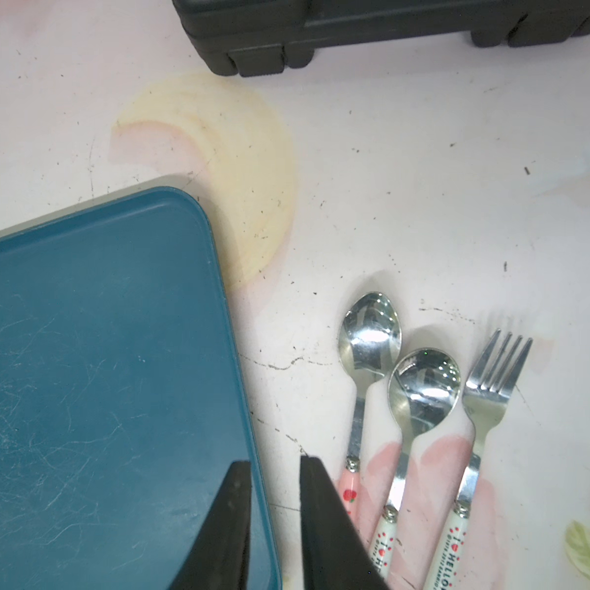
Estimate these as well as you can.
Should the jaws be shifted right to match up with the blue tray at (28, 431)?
Nope.

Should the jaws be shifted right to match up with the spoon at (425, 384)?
Yep.

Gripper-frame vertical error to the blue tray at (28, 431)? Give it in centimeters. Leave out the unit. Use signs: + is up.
-10.7

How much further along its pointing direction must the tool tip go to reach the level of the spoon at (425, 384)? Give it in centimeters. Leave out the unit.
7.5

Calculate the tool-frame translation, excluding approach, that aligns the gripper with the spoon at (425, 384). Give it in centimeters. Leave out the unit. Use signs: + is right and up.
8.1, -3.3

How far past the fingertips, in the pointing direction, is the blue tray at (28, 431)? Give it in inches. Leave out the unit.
4.3

